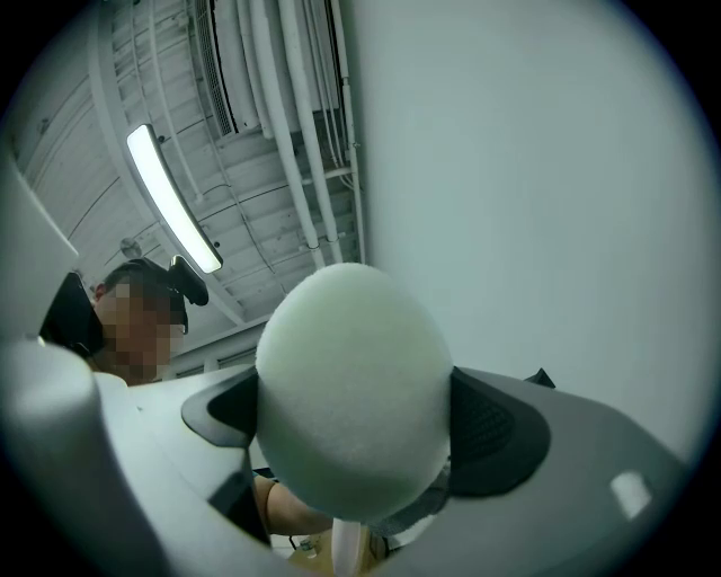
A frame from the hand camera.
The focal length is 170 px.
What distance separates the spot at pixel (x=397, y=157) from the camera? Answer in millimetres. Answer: 713 millimetres
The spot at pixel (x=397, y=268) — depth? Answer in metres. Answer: 1.196 metres
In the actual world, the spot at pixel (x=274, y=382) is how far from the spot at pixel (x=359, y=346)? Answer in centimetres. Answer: 4.7 centimetres
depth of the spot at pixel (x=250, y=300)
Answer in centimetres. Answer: 184.9 centimetres
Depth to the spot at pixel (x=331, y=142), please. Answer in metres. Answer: 0.950 metres
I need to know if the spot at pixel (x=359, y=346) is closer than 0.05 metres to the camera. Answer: no
